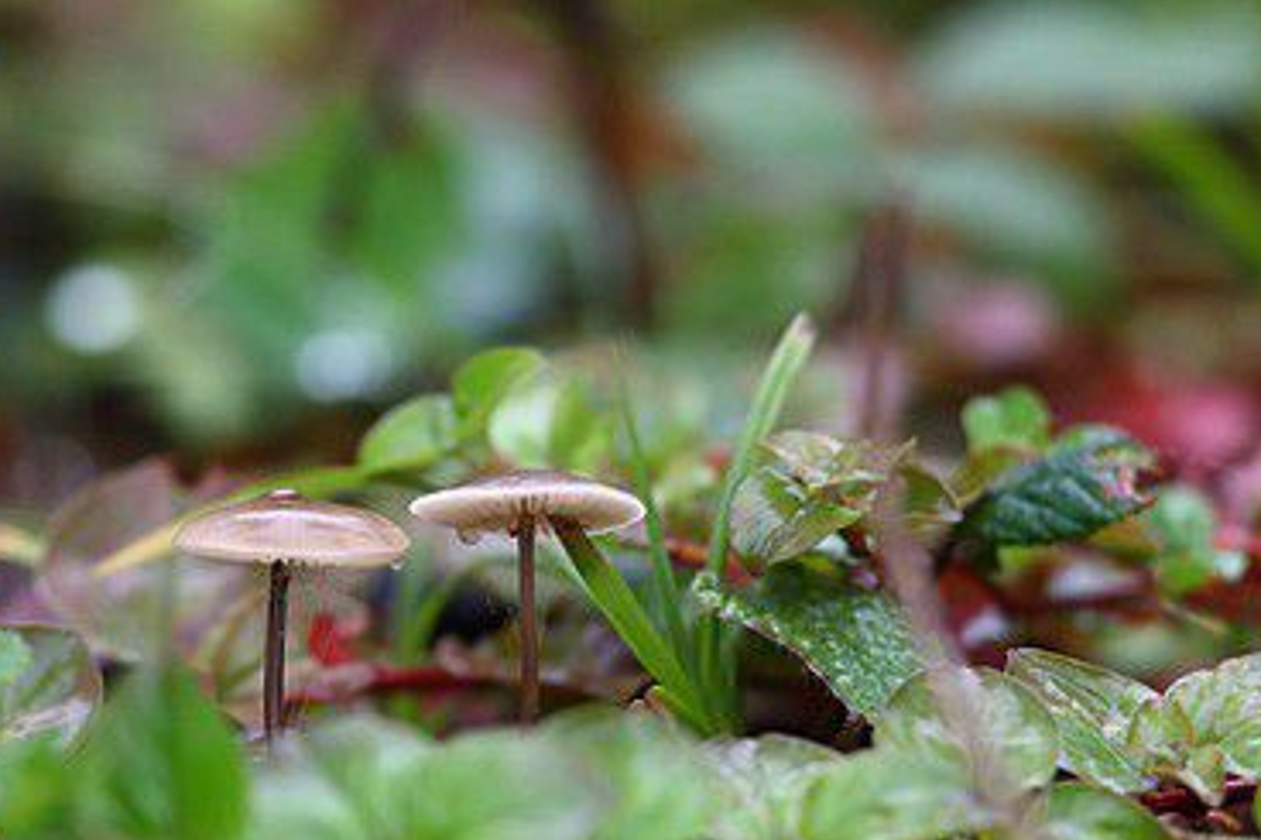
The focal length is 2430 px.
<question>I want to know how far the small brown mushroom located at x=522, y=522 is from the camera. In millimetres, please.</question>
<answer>about 289 mm</answer>
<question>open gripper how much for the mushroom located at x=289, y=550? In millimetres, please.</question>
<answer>about 28 mm</answer>
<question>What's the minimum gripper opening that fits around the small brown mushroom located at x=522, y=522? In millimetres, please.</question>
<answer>about 28 mm</answer>
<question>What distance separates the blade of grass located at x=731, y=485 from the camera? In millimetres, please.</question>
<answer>about 311 mm</answer>
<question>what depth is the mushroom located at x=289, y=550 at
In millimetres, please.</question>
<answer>about 275 mm</answer>
